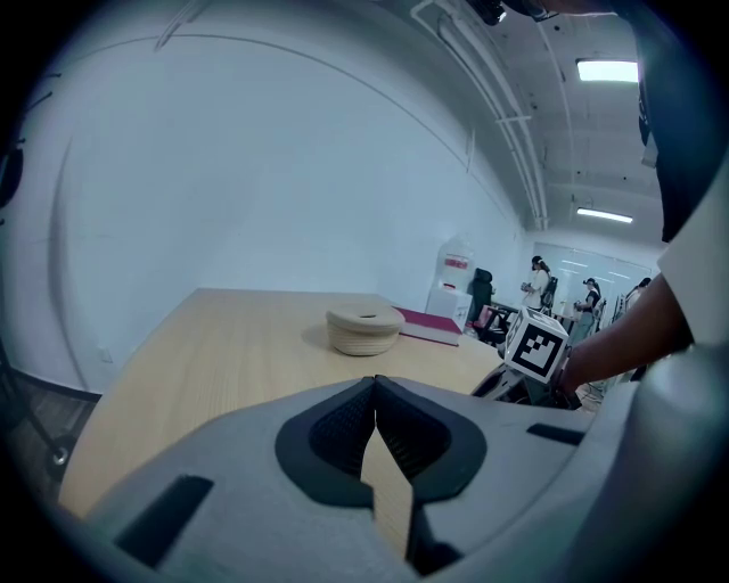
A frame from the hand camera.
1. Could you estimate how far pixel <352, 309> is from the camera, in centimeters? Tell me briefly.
Looking through the camera, pixel <352, 309> is about 46.9 centimeters away.
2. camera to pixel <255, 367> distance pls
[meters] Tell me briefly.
Relative to the camera, pixel <255, 367> sits at a depth of 0.282 meters.
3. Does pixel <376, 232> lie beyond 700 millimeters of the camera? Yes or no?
yes
